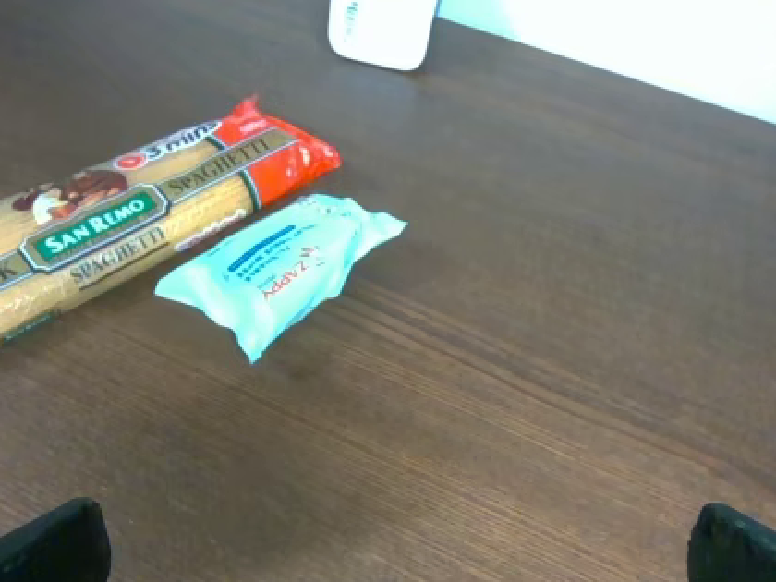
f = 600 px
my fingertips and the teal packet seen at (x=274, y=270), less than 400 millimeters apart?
yes
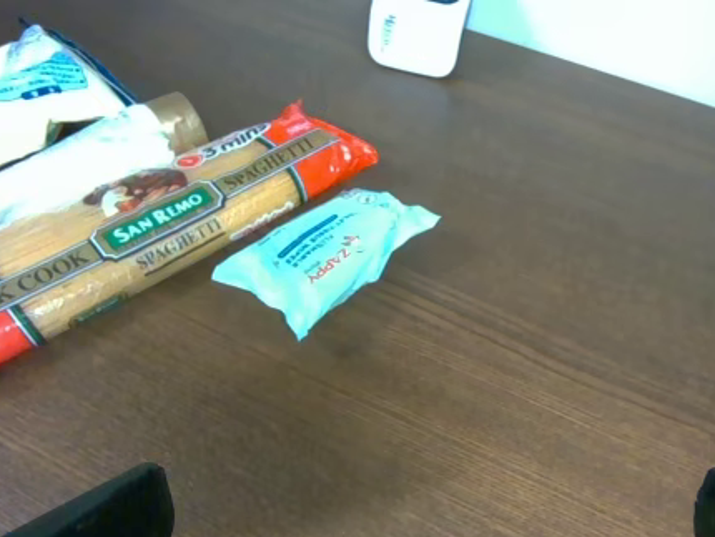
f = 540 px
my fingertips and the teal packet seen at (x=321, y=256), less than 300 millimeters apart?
yes
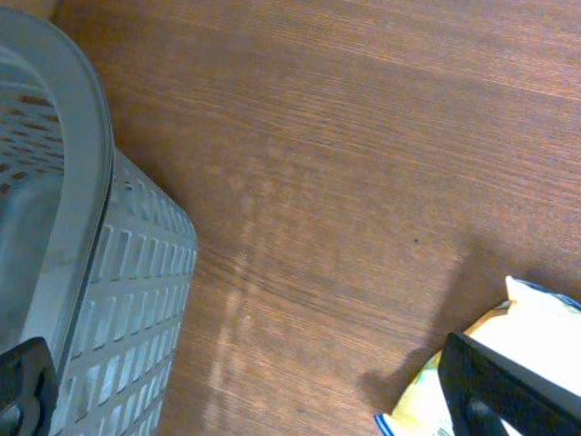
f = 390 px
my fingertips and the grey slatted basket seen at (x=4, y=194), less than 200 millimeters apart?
no
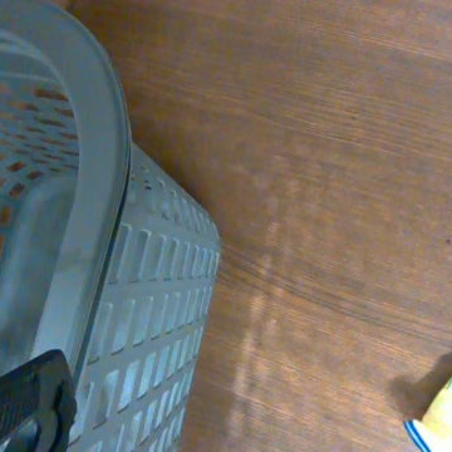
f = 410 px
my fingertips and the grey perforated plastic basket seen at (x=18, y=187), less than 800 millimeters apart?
yes
